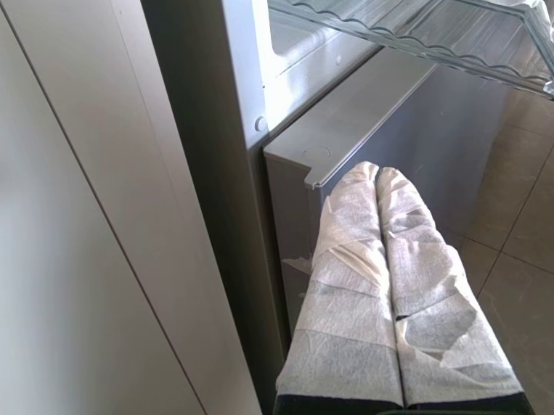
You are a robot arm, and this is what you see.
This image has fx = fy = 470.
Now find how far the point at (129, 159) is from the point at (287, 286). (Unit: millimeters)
215 mm
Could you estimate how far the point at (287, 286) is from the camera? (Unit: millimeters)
457 mm
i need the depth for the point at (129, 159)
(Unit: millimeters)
296 mm
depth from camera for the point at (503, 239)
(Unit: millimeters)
1257 mm
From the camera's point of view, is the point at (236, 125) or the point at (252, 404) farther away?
the point at (252, 404)
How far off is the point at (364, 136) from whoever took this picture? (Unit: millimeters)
356 mm
